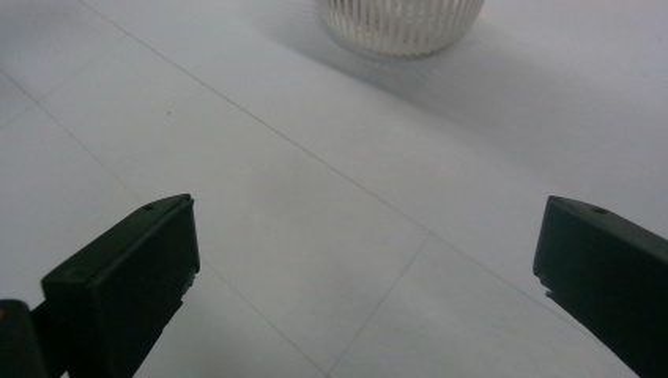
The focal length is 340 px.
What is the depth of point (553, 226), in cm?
8.6
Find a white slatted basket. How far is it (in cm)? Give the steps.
Location: (404, 27)
Edges: (331, 27), (468, 27)
Size in pixels = 468 - 331 = 137 px
True size ≈ 9.7 cm
Distance from the camera = focal length · true size / size in pixels = 340 · 9.7 / 137 = 24.1 cm
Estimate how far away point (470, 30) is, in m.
0.258
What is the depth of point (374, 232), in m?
0.196
